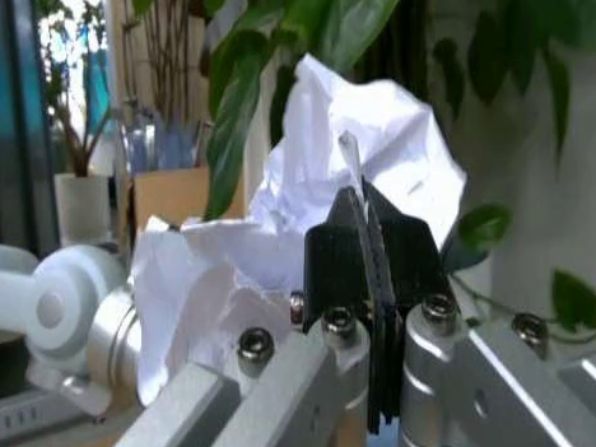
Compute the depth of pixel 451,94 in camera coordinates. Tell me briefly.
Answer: The range from the camera to pixel 451,94 is 88.6 cm.
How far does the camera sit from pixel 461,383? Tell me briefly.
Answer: The z-distance from the camera to pixel 461,383 is 8.4 cm.
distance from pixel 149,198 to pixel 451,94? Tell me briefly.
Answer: The Euclidean distance from pixel 149,198 to pixel 451,94 measures 80.2 cm.
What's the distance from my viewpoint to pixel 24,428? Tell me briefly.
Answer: The scene depth at pixel 24,428 is 117.5 cm.
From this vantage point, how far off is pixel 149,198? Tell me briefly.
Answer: The scene depth at pixel 149,198 is 114.1 cm.
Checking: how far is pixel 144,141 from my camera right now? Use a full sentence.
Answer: Relative to the camera, pixel 144,141 sits at a depth of 165.9 cm.
